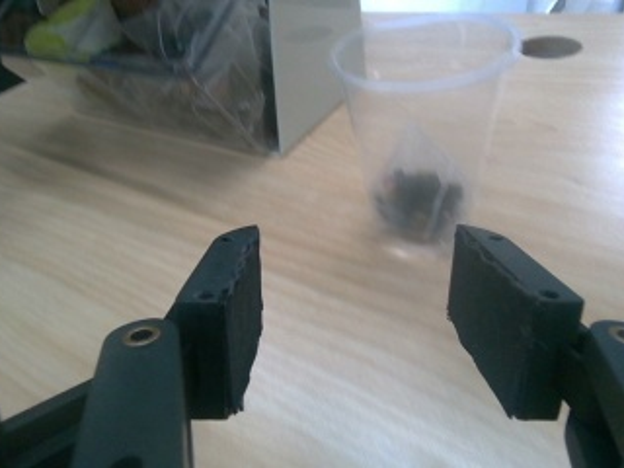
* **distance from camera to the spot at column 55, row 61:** 29 cm
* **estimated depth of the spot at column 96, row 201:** 29 cm
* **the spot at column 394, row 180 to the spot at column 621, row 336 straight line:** 12 cm
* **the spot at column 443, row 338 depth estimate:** 17 cm
